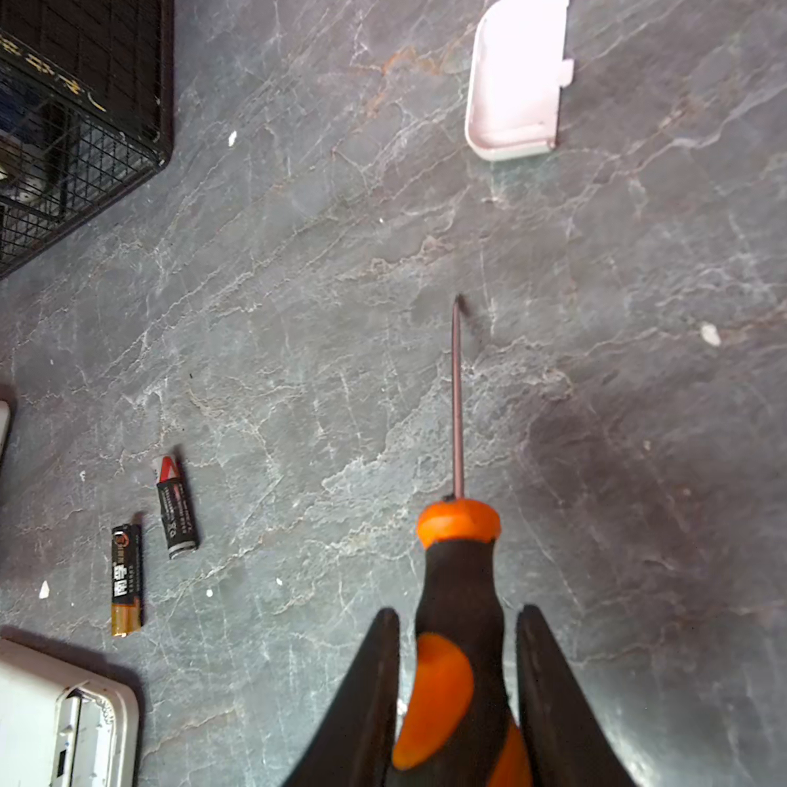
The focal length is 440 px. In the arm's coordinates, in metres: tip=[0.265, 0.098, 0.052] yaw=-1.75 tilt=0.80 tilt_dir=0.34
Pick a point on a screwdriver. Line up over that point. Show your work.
Screwdriver: at (460, 742)
Spot straight below the gripper: (446, 635)
Offset right in the picture ≈ 0.017 m
Offset up in the picture ≈ -0.004 m
Picture right, in the arm's axes = (cos(yaw), sin(yaw)) = (cos(-1.75), sin(-1.75)) = (-0.178, -0.984)
Picture up, in the arm's axes = (-sin(yaw), cos(yaw)) = (0.984, -0.178)
Move = offset right × picture right + offset up × picture up = 0.017 × (-0.178, -0.984) + (-0.004) × (0.984, -0.178) = (-0.007, -0.016) m
Target = tip + move = (0.265, 0.098) + (-0.007, -0.016) = (0.258, 0.082) m
Distance to move = √((-0.007)² + (-0.016)²) = 0.017 m
Lined up to begin with (within 0.02 m)? 0.017 < 0.02, so yes
